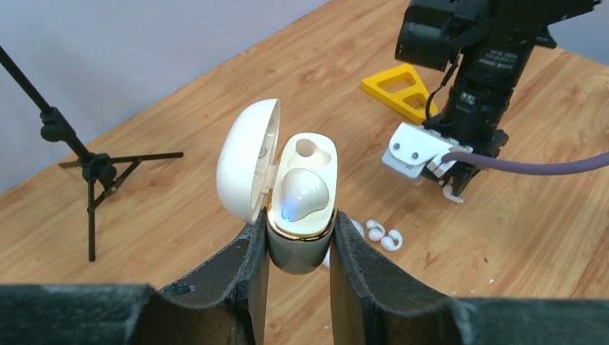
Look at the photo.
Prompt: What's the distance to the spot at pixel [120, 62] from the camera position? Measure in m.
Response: roughly 0.562 m

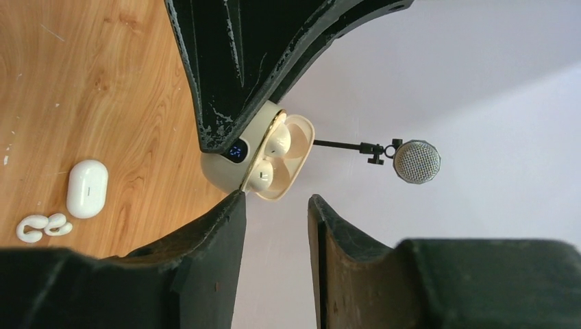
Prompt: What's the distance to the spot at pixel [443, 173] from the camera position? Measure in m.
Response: roughly 0.607 m

